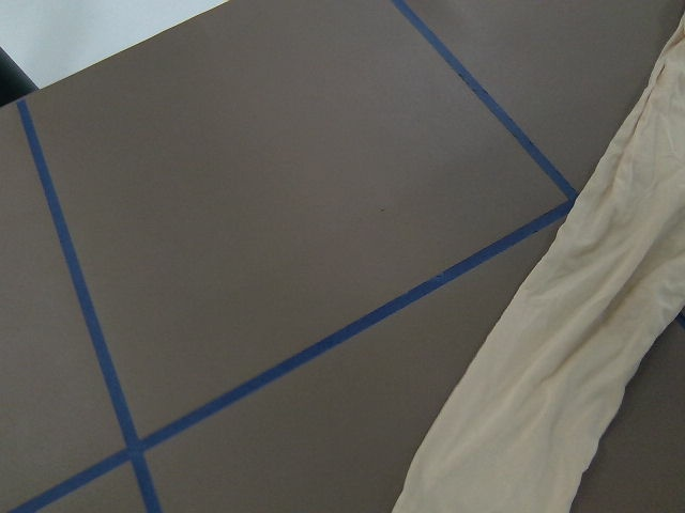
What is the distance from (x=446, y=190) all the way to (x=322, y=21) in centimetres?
24.1

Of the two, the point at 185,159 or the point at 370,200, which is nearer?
the point at 370,200

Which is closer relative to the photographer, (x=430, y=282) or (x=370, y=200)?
(x=430, y=282)

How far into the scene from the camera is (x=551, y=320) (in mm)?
374

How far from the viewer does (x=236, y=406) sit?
1.237 feet

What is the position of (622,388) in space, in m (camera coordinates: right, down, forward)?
(0.197, 0.091, 0.350)

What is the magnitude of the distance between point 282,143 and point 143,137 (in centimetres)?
14.0

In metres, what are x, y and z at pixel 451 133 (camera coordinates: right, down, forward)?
(0.099, -0.116, 0.456)

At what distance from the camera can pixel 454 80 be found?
47.9 cm

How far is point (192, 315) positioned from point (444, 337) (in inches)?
8.05

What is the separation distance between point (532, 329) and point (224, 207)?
0.278m

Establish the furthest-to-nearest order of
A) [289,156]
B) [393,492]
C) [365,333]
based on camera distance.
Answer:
[289,156] > [365,333] > [393,492]

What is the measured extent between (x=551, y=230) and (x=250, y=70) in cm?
33.1

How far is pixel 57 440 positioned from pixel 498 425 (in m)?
0.329

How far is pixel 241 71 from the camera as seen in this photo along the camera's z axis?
20.11 inches

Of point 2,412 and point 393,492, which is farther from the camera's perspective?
point 2,412

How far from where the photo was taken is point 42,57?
2.287 feet

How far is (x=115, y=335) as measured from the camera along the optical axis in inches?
16.12

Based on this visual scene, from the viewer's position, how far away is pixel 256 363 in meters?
0.388

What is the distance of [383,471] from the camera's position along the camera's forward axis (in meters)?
0.349

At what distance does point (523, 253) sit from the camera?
1.323 ft

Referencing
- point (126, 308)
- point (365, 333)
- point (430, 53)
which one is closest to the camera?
point (365, 333)

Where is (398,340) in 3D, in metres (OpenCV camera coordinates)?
(0.043, 0.063, 0.385)
